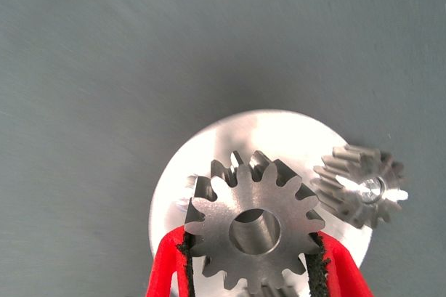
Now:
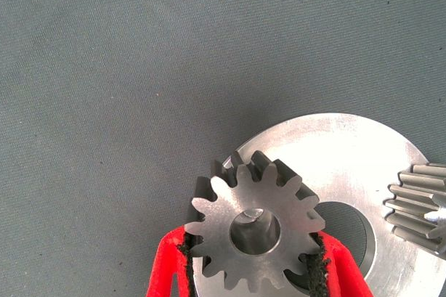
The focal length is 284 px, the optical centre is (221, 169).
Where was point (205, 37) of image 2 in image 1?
[162, 40]
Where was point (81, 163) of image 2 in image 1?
[56, 148]
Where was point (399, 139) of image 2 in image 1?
[324, 130]
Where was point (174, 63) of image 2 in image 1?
[135, 63]
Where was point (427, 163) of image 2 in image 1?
[347, 147]
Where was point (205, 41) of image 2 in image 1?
[162, 43]
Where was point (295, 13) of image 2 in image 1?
[239, 20]
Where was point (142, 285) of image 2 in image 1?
[112, 249]
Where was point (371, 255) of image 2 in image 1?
hidden
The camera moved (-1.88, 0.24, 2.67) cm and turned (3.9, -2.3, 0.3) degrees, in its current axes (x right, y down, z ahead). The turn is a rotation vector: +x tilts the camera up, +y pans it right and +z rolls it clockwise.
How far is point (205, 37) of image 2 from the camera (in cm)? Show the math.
Same point in image 1: (162, 40)
Lens distortion: small
Without the rotation = (162, 40) rotated by (-3.9, 2.3, -0.3) degrees = (175, 64)
Parallax in x = 175 − 205 = -30 px
Pixels from centre = 175 − 221 = -46 px
Depth = (focal length × move right − pixels from centre × move ahead) / parallax = (284 × (-1.88) − (-46) × 2.67) / (-30) = (-533.92 − (-122.82)) / (-30) = -411.1 / (-30) = 13.7 cm
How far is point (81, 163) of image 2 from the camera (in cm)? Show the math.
Same point in image 1: (56, 148)
Lens distortion: small
Without the rotation = (56, 148) rotated by (-3.9, 2.3, -0.3) degrees = (71, 168)
Parallax in x = 71 − 81 = -10 px
Pixels from centre = 71 − 221 = -150 px
Depth = (focal length × move right − pixels from centre × move ahead) / parallax = (284 × (-1.88) − (-150) × 2.67) / (-10) = (-533.92 − (-400.5)) / (-10) = -133.42 / (-10) = 13.3 cm
